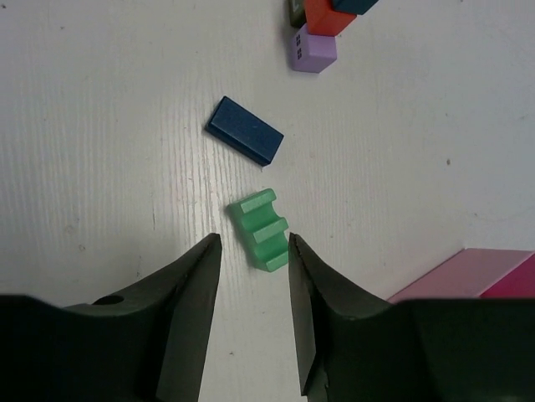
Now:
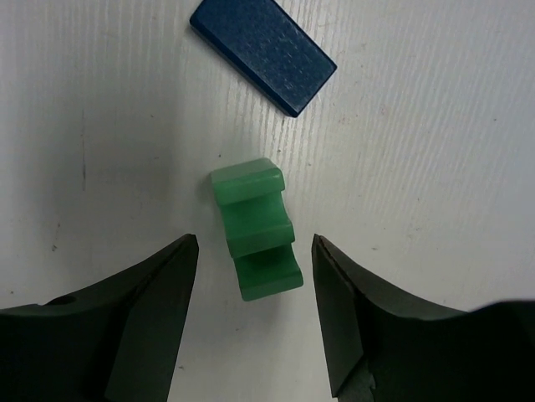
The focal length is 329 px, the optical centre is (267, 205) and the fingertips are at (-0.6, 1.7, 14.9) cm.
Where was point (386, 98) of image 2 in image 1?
[311, 148]
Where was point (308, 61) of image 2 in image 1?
[269, 135]
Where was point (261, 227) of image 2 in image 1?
[267, 223]
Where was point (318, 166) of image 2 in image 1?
[286, 191]
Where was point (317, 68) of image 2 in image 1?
[274, 137]
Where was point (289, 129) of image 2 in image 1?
[266, 174]
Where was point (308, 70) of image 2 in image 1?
[270, 139]
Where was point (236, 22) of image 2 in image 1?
[231, 122]
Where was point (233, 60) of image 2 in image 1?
[232, 140]
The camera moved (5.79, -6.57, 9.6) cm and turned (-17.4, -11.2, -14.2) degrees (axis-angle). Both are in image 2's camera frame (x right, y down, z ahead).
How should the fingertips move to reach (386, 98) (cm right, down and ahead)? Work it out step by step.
In image 1: (311, 148)
Lens distortion: small
Corrected for the turn = (311, 148) rotated by (17.4, 11.2, 14.2) degrees = (416, 54)
Parallax in y = 54 - 98 = -44 px
Pixels from centre = 54 - 205 = -151 px
Depth = (focal length · move down - pixels from centre · move ahead) / parallax = (329 · (-6.57) - (-151) · 9.6) / (-44) = (-2161.53 - (-1449.6)) / (-44) = -711.93 / (-44) = 16.2 cm
Right of the camera = (x - centre x) · depth / focal length = (386 - 267) · 16.2 / 329 = 5.9 cm
Down from the camera = (y - centre y) · depth / focal length = (98 - 205) · 16.2 / 329 = -5.3 cm
Offset = (right, down, depth) - fingertips = (5.9, -5.3, 16.2) - (-0.6, 1.7, 14.9) = (6.5, -7.0, 1.3) cm
Would the fingertips close on that exact spot? no
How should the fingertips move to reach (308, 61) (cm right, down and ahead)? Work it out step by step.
In image 1: (269, 135)
Lens distortion: small
Corrected for the turn = (269, 135) rotated by (17.4, 11.2, 14.2) degrees = (372, 28)
Parallax in x = 372 - 308 = 64 px
Pixels from centre = 372 - 267 = 105 px
Depth = (focal length · move right - pixels from centre · move ahead) / parallax = (329 · 5.79 - 105 · 9.6) / 64 = (1904.91 - 1008) / 64 = 896.91 / 64 = 14.0 cm
Right of the camera = (x - centre x) · depth / focal length = (308 - 267) · 14.0 / 329 = 1.7 cm
Down from the camera = (y - centre y) · depth / focal length = (61 - 205) · 14.0 / 329 = -6.1 cm
Offset = (right, down, depth) - fingertips = (1.7, -6.1, 14.0) - (-0.6, 1.7, 14.9) = (2.3, -7.8, -0.9) cm
Would the fingertips close on that exact spot? no
